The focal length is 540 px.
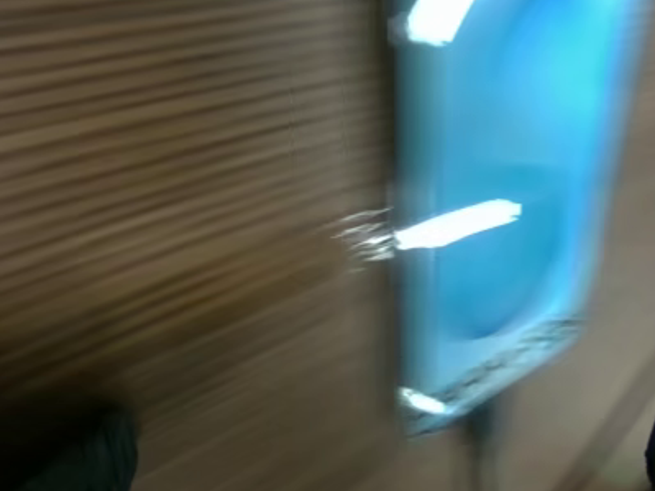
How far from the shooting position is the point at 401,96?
0.349 ft

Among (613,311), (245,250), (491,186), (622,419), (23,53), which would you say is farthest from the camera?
(622,419)

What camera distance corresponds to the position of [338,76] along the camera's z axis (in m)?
0.098

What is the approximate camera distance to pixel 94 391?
0.319 feet

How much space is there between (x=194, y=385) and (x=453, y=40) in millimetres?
84

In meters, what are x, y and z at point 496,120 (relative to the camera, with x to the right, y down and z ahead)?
(0.038, -0.028, 0.115)

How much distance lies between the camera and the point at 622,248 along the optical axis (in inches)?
7.87

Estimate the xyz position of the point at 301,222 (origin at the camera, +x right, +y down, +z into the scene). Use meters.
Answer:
(-0.005, -0.005, 0.107)

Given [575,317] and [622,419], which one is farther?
[622,419]

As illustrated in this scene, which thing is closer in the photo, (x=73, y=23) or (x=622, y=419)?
(x=73, y=23)

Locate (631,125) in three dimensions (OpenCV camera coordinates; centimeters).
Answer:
(10.0, -4.0, 16.4)

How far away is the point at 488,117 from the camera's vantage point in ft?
0.370

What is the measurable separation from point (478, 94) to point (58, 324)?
0.288 feet

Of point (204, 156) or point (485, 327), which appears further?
point (485, 327)

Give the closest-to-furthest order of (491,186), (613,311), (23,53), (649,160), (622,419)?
1. (23,53)
2. (491,186)
3. (649,160)
4. (613,311)
5. (622,419)

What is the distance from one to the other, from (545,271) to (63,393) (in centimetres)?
12.6

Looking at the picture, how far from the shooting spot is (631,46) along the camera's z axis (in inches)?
5.73

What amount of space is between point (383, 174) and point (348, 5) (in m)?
0.035

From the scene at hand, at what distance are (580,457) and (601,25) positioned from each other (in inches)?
9.56

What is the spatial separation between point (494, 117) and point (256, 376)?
0.077m

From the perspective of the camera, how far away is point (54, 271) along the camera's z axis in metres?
0.085

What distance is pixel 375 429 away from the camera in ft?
0.496

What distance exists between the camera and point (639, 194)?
0.616 ft
